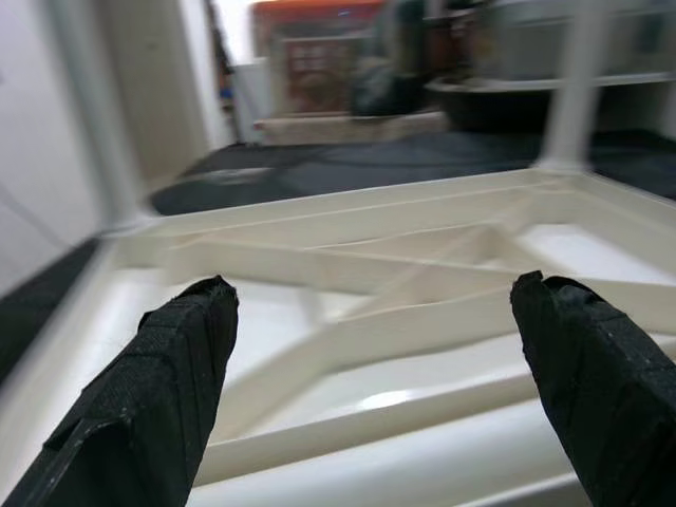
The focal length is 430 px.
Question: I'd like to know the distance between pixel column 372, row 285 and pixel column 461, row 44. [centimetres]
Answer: ~92.3 cm

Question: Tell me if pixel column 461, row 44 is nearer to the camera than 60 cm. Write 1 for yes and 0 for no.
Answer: 0

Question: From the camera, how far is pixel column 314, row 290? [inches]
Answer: Approximately 12.1 in.

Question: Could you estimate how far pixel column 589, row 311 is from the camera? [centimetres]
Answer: About 7.9 cm.

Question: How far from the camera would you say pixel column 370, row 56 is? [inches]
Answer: 41.5 in.

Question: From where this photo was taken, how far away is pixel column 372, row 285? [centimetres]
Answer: Roughly 29.3 cm.

